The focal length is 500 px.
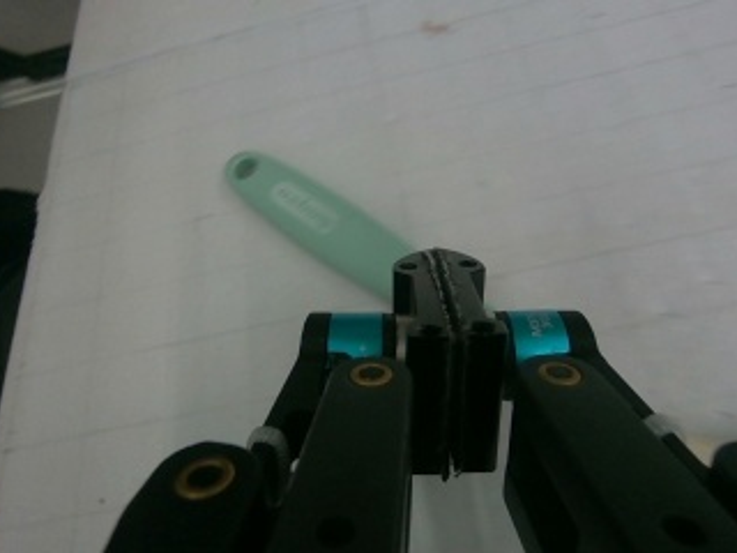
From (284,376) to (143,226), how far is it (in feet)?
0.235

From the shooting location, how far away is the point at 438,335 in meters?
0.076

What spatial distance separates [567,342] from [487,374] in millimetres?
14

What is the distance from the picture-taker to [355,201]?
0.484 ft

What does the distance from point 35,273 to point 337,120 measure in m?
0.107

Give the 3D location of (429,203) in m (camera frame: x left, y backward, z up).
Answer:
(-0.017, -0.142, 0.021)

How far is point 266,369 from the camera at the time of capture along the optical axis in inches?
5.14

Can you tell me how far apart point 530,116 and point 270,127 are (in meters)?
0.083

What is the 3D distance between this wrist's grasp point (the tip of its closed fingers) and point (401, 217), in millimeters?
38

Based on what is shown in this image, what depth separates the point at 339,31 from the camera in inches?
7.12

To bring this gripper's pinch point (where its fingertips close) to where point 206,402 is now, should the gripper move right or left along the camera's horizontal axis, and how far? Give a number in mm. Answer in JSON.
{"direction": "left", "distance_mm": 54}

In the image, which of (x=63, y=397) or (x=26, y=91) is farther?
(x=26, y=91)

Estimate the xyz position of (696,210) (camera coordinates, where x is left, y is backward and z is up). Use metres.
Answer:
(-0.084, -0.125, 0.017)

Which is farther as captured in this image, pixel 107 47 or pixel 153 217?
pixel 107 47

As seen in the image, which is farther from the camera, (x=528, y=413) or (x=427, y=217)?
(x=427, y=217)

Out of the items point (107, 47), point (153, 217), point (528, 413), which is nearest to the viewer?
point (528, 413)

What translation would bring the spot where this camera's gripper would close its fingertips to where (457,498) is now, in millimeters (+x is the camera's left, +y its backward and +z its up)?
(-7, 7, -41)

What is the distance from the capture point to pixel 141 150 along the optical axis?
0.175 metres

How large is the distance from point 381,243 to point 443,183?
0.084 ft

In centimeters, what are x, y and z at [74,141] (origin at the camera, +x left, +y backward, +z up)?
(10.7, -18.4, 4.9)

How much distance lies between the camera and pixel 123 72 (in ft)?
0.642

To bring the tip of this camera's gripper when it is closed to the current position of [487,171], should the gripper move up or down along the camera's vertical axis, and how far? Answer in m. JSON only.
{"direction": "up", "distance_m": 0.036}

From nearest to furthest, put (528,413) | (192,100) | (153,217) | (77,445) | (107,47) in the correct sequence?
(528,413)
(77,445)
(153,217)
(192,100)
(107,47)

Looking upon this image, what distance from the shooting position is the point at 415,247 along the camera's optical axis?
137 mm

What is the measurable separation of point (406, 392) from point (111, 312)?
11.6 cm

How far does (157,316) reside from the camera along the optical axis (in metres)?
0.144

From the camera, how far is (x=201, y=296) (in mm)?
144
